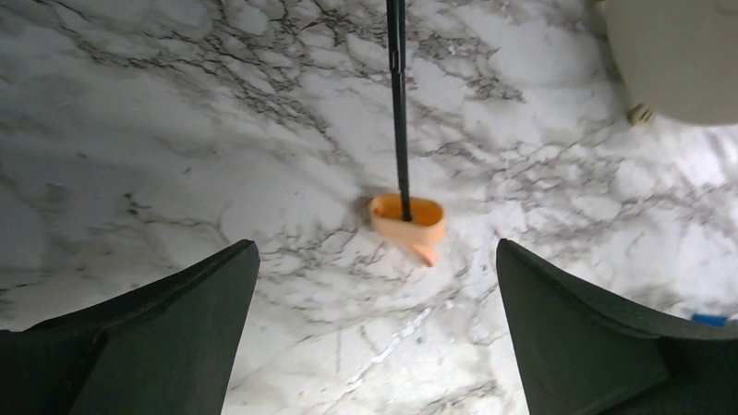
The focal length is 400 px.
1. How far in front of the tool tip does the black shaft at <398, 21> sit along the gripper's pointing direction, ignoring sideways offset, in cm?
9.6 centimetres
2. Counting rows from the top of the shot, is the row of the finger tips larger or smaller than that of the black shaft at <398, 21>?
larger
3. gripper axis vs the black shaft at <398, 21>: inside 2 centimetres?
nope
